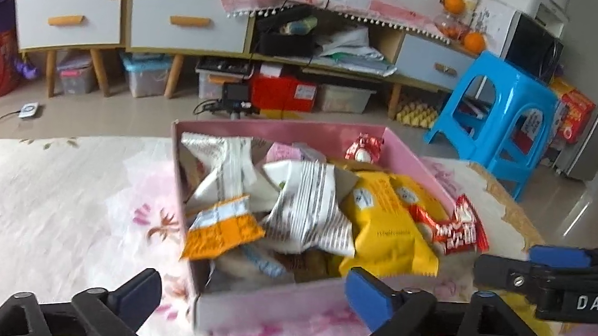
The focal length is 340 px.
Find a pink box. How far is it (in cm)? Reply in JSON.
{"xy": [269, 301], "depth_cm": 18.9}
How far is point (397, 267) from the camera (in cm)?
20.9
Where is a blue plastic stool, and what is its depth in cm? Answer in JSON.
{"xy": [493, 123], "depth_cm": 87.3}
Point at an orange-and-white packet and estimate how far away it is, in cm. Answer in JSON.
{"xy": [221, 233], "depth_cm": 19.6}
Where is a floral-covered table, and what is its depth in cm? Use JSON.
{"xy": [30, 213], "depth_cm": 24.8}
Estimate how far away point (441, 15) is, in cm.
114.8
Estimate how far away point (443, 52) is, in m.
1.050
